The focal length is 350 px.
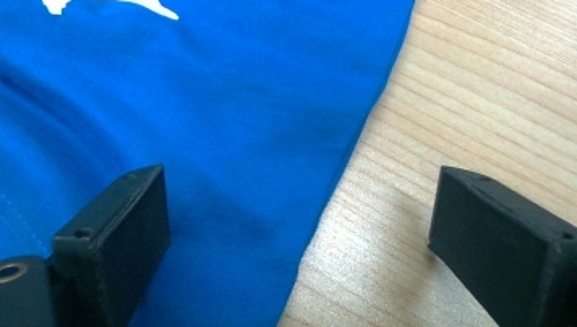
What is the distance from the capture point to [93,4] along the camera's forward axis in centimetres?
12.7

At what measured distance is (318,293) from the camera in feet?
0.334

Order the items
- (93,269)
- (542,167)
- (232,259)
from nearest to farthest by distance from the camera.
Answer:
(93,269) → (232,259) → (542,167)

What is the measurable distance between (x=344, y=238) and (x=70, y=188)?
0.078m

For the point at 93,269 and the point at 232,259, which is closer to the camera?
the point at 93,269

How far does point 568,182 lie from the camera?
120 millimetres

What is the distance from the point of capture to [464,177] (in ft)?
0.271

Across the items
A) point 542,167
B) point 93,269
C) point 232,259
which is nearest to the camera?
point 93,269

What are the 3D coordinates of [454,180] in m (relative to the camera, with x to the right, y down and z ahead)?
(0.038, 0.004, 0.082)

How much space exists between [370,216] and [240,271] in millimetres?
43

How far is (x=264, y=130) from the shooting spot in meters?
0.116

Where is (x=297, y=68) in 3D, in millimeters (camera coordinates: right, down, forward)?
(3, -33, 124)

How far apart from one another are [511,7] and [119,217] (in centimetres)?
16.2

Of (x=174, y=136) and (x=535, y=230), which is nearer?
(x=535, y=230)

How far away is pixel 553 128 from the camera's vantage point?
0.416 ft

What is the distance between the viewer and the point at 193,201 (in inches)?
4.20

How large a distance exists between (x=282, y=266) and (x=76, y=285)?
0.184 ft

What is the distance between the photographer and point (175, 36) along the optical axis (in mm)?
125

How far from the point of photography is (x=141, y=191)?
7.4 centimetres

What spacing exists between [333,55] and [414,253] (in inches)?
2.83

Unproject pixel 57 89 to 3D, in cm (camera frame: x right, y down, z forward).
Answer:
(-7.8, -2.5, 11.3)

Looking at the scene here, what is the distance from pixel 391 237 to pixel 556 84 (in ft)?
0.286

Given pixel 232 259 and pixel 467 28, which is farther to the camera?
pixel 467 28
